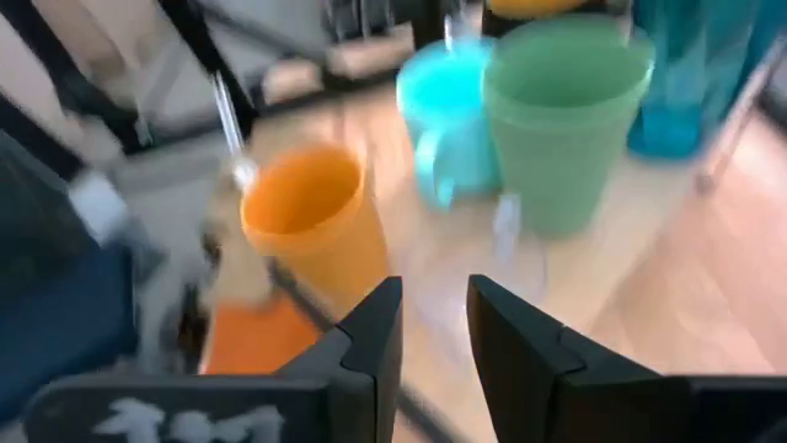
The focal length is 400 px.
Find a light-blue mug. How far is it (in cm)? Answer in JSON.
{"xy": [440, 75], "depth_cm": 32.6}
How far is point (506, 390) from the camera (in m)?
0.08
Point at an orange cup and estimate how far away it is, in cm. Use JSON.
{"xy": [310, 219], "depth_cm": 28.1}
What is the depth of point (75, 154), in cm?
258.2
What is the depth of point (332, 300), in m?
0.27
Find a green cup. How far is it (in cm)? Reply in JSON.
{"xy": [567, 78], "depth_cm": 25.0}
